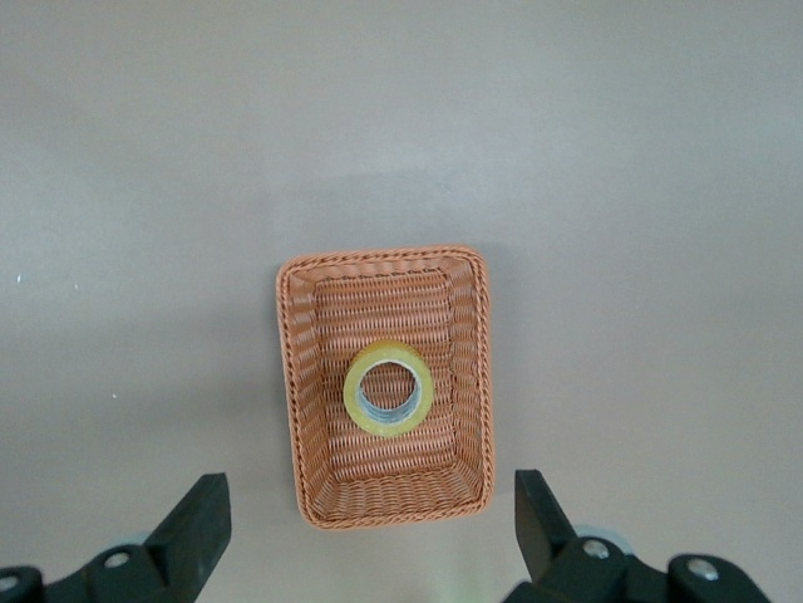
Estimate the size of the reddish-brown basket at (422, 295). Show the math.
True size ~ 33.4 cm
Opposite edges: (379, 251), (401, 521)
Size in pixels = sqrt((401 - 379)**2 + (521 - 251)**2) = 271 px
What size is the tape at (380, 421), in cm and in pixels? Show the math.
True size ~ 11.6 cm
Opposite edges: (374, 434), (404, 343)
Size in pixels = sqrt((404 - 374)**2 + (434 - 343)**2) = 96 px
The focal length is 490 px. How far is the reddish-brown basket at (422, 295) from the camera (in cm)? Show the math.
Distance = focal length * true size / size in pixels = 490 * 33.4 / 271 = 60.4 cm
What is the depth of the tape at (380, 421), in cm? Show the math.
Distance = focal length * true size / size in pixels = 490 * 11.6 / 96 = 59.2 cm
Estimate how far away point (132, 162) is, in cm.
58.0
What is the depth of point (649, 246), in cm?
63.3
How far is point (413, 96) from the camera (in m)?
0.589
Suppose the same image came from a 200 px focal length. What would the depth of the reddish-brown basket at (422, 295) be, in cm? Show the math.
Distance = focal length * true size / size in pixels = 200 * 33.4 / 271 = 24.6 cm
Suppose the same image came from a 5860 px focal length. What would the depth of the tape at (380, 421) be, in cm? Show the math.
Distance = focal length * true size / size in pixels = 5860 * 11.6 / 96 = 708.1 cm
